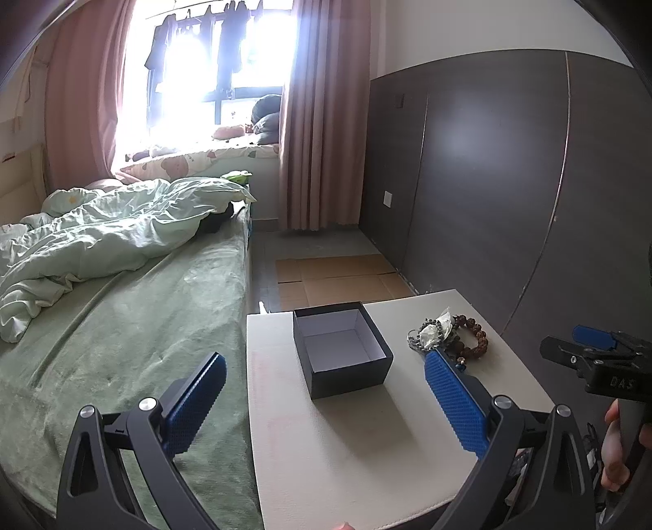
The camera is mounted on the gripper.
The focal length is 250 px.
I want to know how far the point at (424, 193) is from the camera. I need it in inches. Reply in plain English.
Somewhere near 43.9 in.
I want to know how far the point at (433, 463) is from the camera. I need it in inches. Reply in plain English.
It's about 8.5 in away.
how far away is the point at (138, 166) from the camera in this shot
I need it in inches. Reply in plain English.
The camera is 51.6 in from the point at (138, 166).
